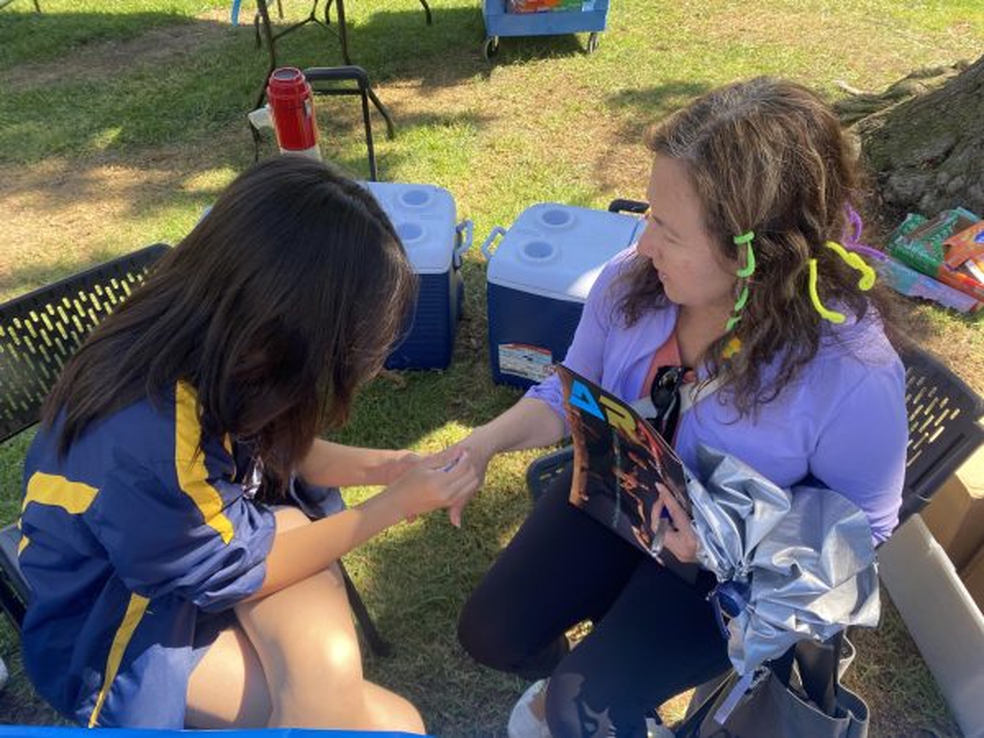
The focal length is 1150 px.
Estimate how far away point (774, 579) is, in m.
1.758
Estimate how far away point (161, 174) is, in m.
3.799
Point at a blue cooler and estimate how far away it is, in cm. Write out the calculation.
Pixel: (432, 268)
Opposite edges: (422, 184), (435, 368)
Span in pixels = sqrt((435 - 422)^2 + (368 - 184)^2) = 184 px
Physical span ≈ 44.2 cm
Depth = focal length * physical span / span in pixels = 1150 * 44.2 / 184 = 276.2 cm
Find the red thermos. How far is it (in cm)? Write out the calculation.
Pixel: (294, 112)
Opposite edges: (282, 68), (305, 154)
Span in pixels = sqrt((305 - 282)^2 + (154 - 68)^2) = 89 px
Physical span ≈ 22.7 cm
Depth = focal length * physical span / span in pixels = 1150 * 22.7 / 89 = 293.3 cm
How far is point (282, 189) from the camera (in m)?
1.714
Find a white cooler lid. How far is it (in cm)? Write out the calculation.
Pixel: (560, 250)
Opposite edges: (487, 271), (643, 225)
Span in pixels = sqrt((643 - 487)^2 + (271 - 225)^2) = 163 px
Physical span ≈ 37.3 cm
Depth = focal length * physical span / span in pixels = 1150 * 37.3 / 163 = 263.2 cm
